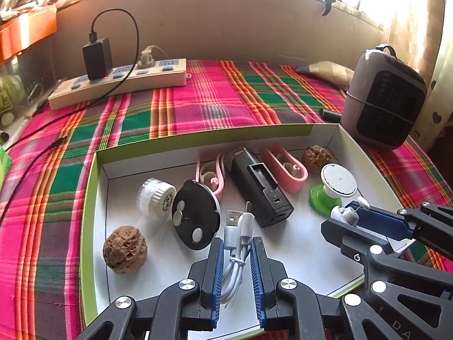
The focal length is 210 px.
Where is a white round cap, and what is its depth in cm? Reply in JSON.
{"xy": [155, 193], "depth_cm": 13.0}
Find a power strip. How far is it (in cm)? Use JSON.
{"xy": [117, 80], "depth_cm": 25.1}
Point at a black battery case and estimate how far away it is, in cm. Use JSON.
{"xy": [261, 188], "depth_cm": 15.1}
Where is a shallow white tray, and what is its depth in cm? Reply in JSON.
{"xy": [351, 149], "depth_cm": 19.2}
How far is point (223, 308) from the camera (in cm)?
11.6
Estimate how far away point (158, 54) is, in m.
0.38
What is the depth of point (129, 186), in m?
0.16
